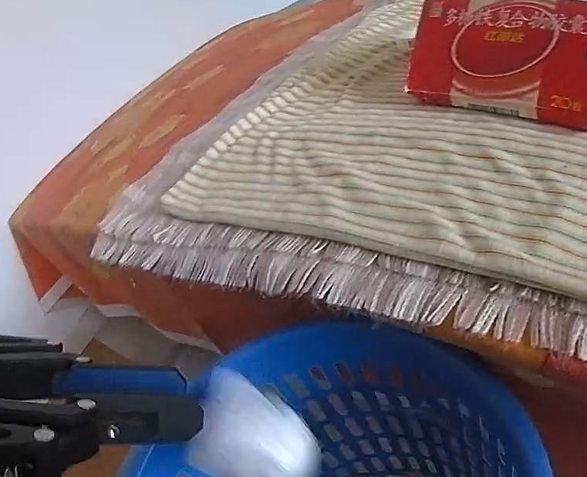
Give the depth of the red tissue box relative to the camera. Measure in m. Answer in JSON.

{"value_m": 0.256}

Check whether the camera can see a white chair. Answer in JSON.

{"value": false}

